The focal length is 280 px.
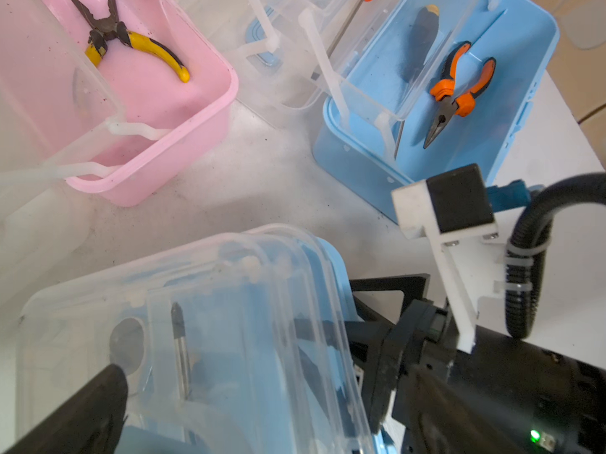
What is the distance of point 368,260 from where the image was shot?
298mm

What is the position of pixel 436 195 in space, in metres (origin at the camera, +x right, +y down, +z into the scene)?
(0.070, -0.016, 0.162)

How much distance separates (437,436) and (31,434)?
104mm

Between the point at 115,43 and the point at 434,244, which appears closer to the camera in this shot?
the point at 434,244

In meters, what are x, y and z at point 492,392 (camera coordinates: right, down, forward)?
(0.092, 0.076, 0.153)

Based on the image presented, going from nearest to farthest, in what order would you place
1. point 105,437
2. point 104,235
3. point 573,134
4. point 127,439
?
1. point 105,437
2. point 127,439
3. point 104,235
4. point 573,134

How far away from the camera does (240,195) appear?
27.9 cm

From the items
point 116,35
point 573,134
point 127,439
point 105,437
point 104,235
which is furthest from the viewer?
point 573,134

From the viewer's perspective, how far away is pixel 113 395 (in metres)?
0.080

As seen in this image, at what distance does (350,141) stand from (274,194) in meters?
0.091

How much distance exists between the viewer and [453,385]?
0.507ft

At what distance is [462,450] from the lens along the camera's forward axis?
0.248ft

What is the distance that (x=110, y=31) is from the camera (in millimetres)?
267

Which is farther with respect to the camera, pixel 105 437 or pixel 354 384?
pixel 354 384

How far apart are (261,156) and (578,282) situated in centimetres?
37.5

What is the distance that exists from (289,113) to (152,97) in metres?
0.147

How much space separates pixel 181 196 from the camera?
0.866ft

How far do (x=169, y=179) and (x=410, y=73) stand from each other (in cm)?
30.9

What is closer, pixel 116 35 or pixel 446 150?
pixel 116 35

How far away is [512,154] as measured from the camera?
1.228 feet

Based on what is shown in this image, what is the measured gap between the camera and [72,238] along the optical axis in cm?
23.0

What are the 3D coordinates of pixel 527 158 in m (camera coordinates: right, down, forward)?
(0.268, -0.078, 0.379)

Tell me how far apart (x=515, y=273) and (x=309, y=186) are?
0.619 ft
